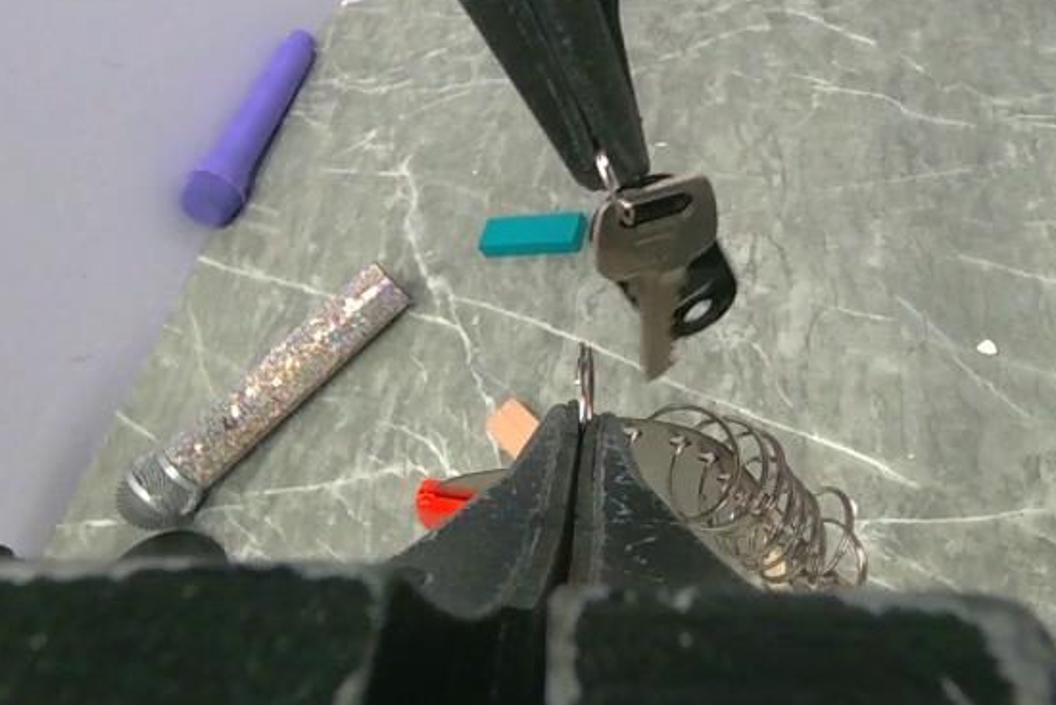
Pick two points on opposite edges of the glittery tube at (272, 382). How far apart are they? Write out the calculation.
Physical size ≈ 22.8 cm
Endpoints: (130, 521), (386, 272)
Size in pixels = √((386 - 130)² + (521 - 272)²) = 357 px
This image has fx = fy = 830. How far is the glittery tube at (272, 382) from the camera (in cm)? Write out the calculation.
Depth = focal length × physical size / size in pixels = 830 × 22.8 / 357 = 53.0 cm
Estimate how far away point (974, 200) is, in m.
0.460
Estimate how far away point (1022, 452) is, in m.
0.382
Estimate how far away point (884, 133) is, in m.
0.509
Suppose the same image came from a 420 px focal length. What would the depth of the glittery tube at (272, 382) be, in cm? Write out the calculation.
Depth = focal length × physical size / size in pixels = 420 × 22.8 / 357 = 26.8 cm
